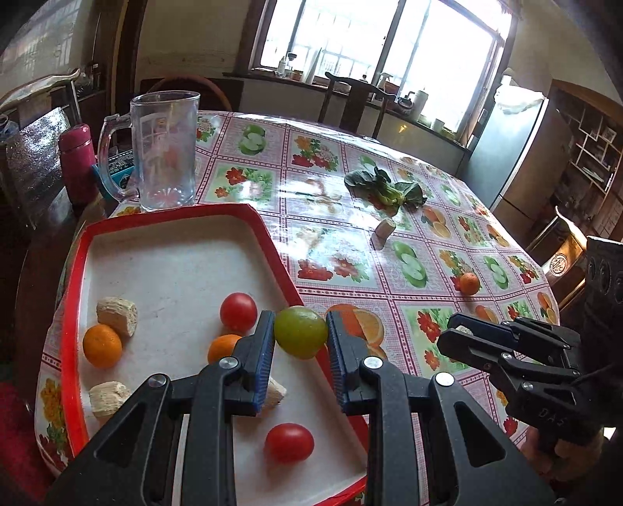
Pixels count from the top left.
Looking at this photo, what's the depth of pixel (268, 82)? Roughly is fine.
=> Roughly 1.25 m
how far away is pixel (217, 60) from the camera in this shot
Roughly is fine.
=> Roughly 1.12 m
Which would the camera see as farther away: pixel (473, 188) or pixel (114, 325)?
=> Pixel (473, 188)
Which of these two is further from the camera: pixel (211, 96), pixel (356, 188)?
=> Pixel (211, 96)
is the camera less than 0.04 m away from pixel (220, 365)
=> Nope
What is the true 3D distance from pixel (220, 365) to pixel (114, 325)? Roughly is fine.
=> Roughly 0.14 m
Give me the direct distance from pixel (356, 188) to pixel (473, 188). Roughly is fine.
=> Roughly 1.58 m
